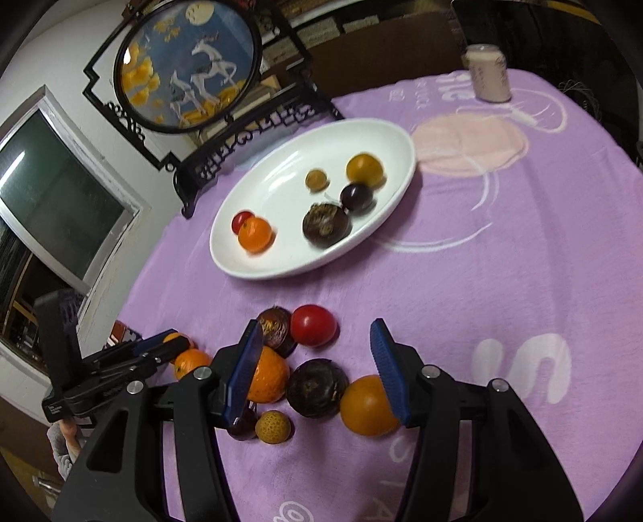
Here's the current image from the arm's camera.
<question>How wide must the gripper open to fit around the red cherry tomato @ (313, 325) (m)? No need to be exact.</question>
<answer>0.03 m.</answer>
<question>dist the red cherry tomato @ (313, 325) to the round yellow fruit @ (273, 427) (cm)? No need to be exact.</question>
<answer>8 cm.</answer>
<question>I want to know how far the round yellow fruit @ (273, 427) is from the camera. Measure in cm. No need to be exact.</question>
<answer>13 cm.</answer>
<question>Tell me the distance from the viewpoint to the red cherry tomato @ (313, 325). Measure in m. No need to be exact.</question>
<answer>0.16 m.</answer>
